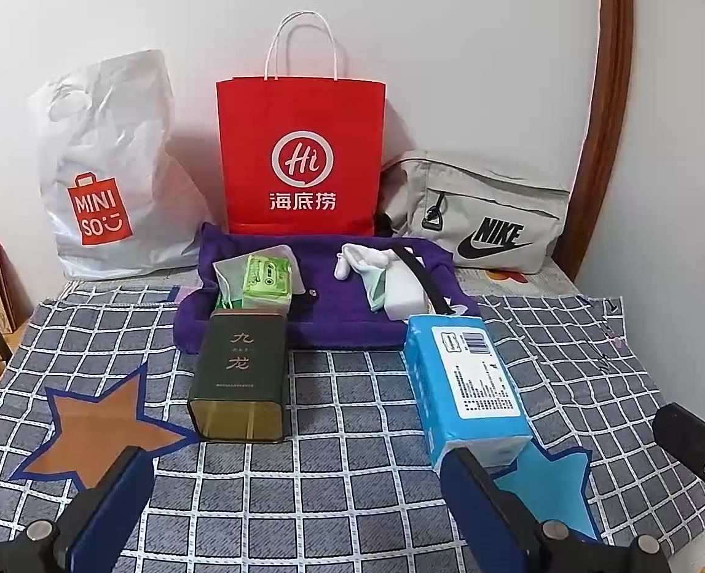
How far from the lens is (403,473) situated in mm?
301

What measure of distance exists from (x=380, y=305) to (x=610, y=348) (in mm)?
386

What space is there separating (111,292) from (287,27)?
0.495 meters

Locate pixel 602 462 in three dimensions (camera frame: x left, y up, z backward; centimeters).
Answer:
(-28.8, -17.5, -32.0)

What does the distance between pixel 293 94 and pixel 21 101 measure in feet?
1.701

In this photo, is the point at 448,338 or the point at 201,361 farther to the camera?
the point at 448,338

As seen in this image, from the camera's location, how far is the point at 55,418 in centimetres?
28.2

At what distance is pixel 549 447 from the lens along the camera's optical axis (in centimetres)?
33.8

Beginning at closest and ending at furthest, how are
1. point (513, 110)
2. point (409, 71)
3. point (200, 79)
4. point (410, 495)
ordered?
point (410, 495)
point (200, 79)
point (409, 71)
point (513, 110)

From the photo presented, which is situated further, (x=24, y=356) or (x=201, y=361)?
(x=24, y=356)

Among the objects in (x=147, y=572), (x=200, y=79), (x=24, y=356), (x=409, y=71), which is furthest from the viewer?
(x=409, y=71)

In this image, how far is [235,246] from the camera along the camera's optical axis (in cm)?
54.5

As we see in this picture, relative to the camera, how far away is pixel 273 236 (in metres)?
0.563

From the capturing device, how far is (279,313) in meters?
0.374

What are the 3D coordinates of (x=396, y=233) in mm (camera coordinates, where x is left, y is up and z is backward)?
(-76, 91, -642)

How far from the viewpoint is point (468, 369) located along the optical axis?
0.341 m

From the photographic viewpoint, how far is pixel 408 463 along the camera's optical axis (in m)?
0.313

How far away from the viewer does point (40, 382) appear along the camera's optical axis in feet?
1.025

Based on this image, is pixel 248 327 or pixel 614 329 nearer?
pixel 248 327

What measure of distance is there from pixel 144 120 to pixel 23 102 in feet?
1.216

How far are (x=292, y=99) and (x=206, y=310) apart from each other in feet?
0.990

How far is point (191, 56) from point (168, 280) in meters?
0.371

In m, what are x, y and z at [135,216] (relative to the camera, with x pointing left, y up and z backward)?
(0.274, 0.100, -0.427)
